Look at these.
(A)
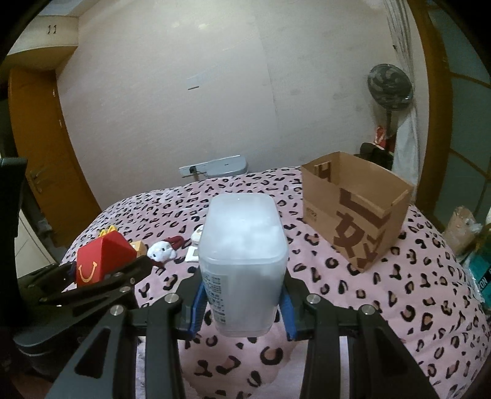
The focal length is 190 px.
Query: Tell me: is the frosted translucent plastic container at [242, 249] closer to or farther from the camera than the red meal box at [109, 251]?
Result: closer
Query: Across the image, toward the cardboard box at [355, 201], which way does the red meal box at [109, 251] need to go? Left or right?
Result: right
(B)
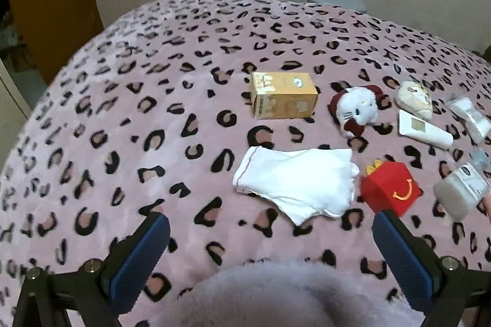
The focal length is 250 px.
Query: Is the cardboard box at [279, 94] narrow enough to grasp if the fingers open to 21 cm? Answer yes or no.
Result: yes
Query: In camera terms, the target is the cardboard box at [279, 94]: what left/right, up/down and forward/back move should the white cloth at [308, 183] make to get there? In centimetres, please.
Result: 2.8 left, 10.0 up and 5.4 forward
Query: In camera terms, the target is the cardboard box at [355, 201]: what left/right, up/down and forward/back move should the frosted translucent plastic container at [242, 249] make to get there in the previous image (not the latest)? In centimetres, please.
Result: 19.4 right, 3.5 up and 20.4 forward
